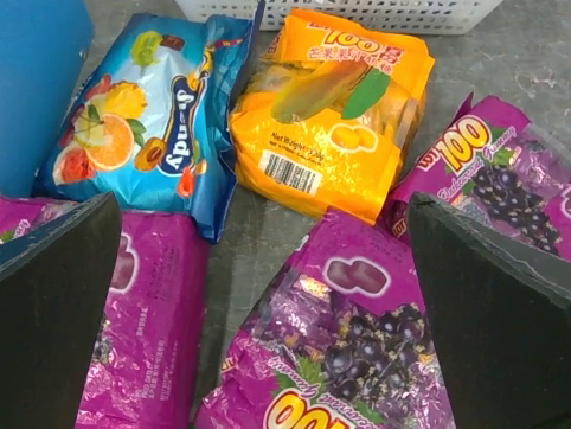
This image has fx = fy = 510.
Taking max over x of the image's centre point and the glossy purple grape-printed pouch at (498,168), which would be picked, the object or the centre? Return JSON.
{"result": "the object"}
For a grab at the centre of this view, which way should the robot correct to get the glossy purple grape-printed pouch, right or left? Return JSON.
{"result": "right"}
